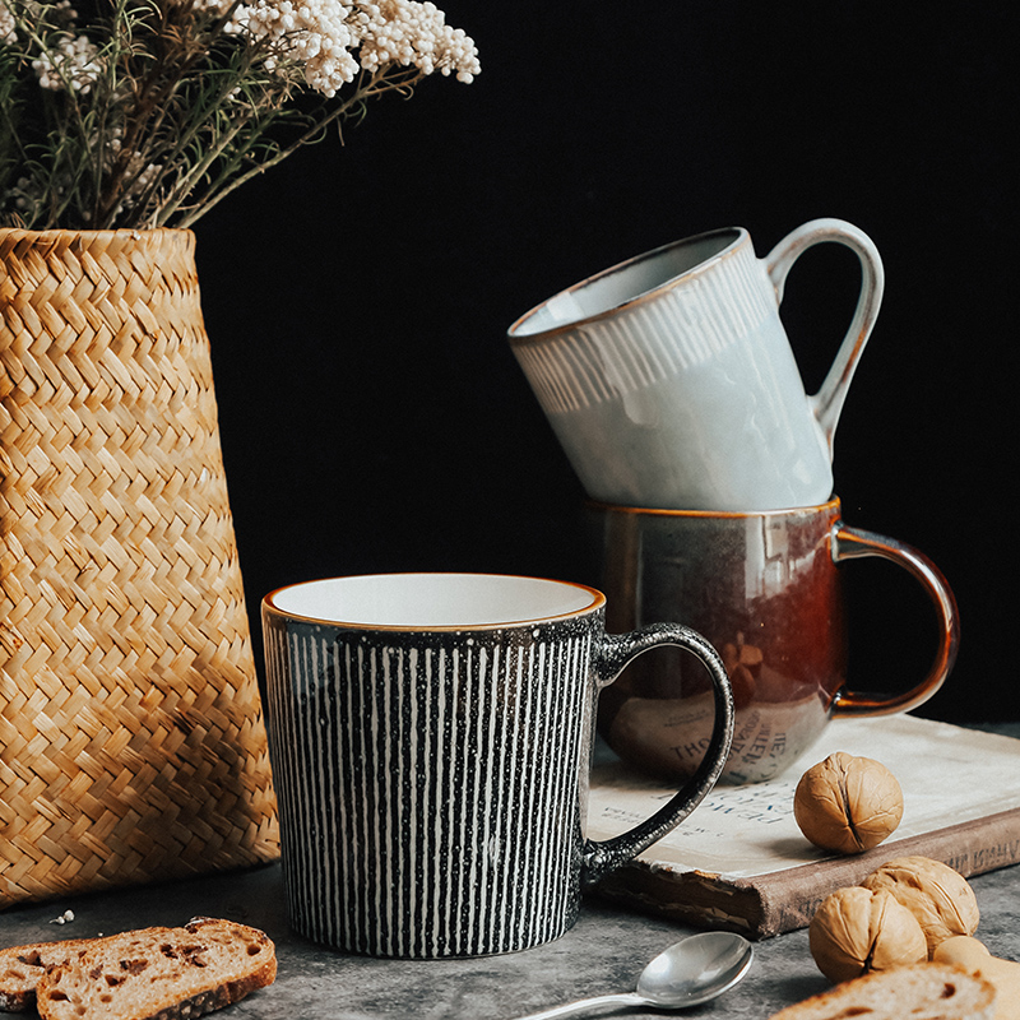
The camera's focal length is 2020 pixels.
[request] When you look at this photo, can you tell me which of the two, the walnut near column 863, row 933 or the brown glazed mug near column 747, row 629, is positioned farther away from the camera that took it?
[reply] The brown glazed mug
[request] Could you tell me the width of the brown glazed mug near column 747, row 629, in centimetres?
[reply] 11.1 centimetres
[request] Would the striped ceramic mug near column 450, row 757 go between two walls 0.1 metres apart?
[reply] No
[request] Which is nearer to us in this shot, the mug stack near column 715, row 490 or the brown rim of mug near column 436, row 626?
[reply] The brown rim of mug
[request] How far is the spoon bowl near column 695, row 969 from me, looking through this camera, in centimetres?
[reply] 54.3 centimetres
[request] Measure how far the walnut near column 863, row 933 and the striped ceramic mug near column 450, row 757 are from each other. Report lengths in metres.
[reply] 0.118 metres
